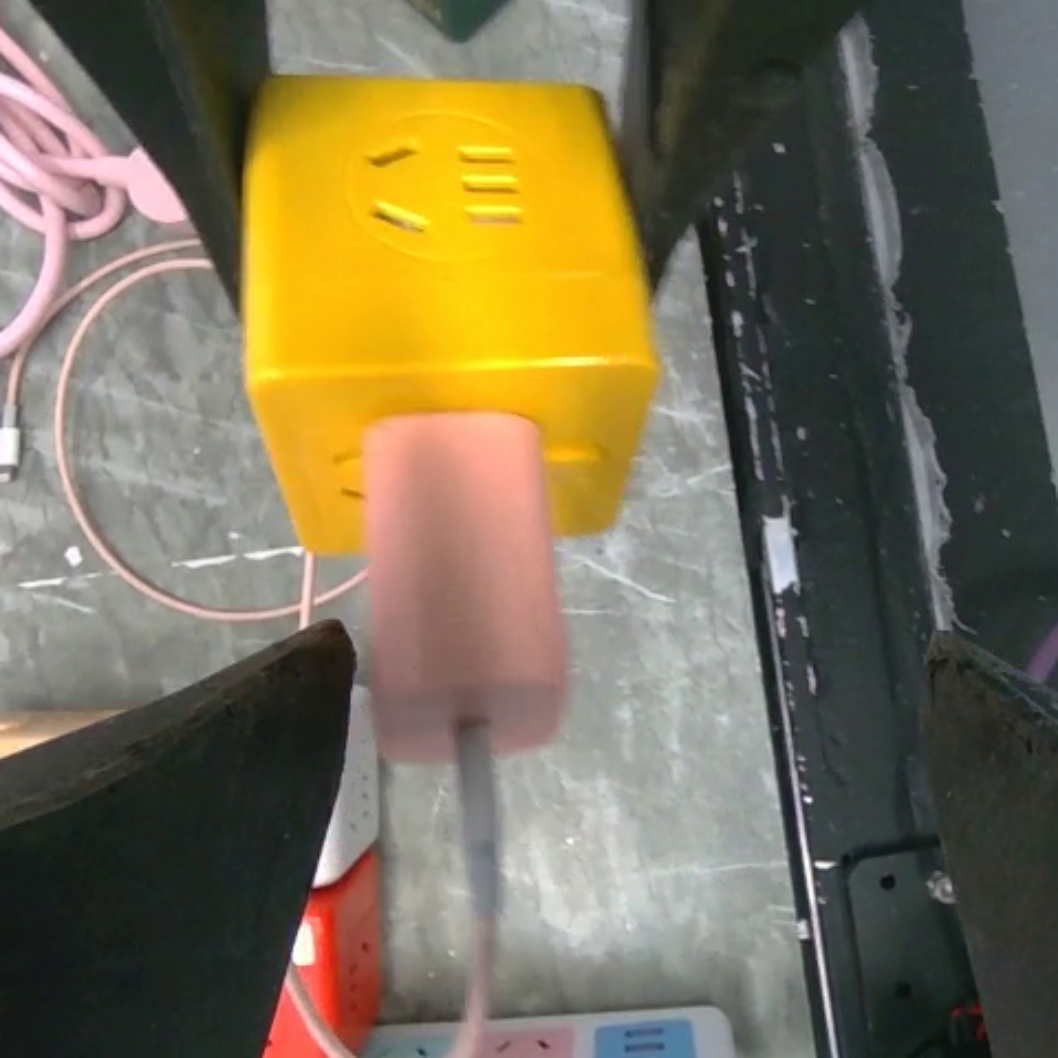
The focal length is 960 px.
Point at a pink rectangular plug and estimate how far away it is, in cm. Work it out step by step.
Pixel: (461, 583)
Edges: (455, 414), (472, 717)
Apparent size = √((472 − 455)² + (717 − 414)²) = 303 px
Physical size ≈ 4.4 cm
Depth = focal length × physical size ÷ apparent size = 960 × 4.4 ÷ 303 = 13.9 cm
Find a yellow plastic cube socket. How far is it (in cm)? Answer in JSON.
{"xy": [450, 245], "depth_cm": 14.0}
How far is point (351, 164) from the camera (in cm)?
14.4
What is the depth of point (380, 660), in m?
0.127
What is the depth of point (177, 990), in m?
0.096
